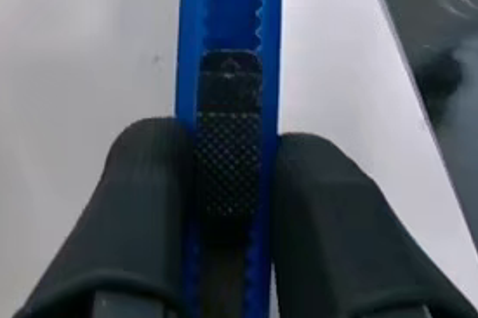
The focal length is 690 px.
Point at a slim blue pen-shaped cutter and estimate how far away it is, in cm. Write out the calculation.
Pixel: (226, 75)
Edge pixels: (178, 75), (277, 79)
Size in pixels = √((277 − 178)² + (79 − 75)²) = 99 px
True size ≈ 1.4 cm
Distance from the camera = focal length × true size / size in pixels = 690 × 1.4 / 99 = 9.8 cm
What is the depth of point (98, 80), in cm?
13.9
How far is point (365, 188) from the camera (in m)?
0.08
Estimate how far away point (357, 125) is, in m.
0.13
